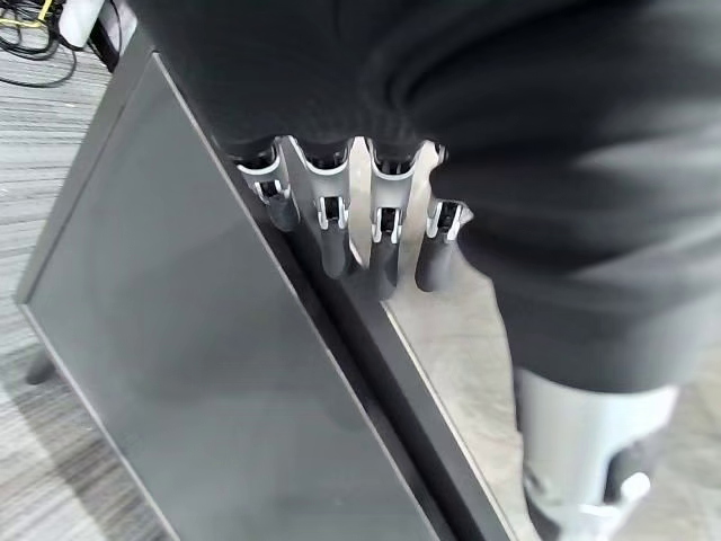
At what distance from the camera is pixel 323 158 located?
125 mm

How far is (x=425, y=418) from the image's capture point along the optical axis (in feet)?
0.659

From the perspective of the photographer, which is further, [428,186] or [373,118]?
[428,186]

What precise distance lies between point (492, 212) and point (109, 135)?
0.275 m

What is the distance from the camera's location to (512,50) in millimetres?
46

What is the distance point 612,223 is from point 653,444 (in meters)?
0.064

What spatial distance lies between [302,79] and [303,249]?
0.134 meters

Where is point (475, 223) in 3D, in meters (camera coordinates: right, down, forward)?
(0.022, -0.014, 0.071)

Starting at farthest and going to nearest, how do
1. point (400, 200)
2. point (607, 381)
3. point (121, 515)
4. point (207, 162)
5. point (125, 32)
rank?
point (125, 32) → point (121, 515) → point (207, 162) → point (400, 200) → point (607, 381)

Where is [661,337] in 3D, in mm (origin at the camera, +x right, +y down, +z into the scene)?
(52, 8, 61)

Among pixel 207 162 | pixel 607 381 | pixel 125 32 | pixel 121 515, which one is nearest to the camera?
pixel 607 381

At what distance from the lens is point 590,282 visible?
0.058 m

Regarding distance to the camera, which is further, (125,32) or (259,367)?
(125,32)

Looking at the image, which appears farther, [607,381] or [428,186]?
[428,186]

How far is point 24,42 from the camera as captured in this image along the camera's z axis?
0.633 meters

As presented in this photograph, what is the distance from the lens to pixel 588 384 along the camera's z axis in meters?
0.071

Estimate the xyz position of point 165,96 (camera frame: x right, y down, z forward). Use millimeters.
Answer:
(-117, -114, 203)

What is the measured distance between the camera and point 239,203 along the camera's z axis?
203 mm

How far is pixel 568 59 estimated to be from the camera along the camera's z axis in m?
0.042

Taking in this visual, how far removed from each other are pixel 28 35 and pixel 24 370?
0.640 meters

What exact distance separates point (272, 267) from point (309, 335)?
46mm

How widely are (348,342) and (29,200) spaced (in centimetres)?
66.6

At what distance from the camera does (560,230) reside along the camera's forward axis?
0.057m
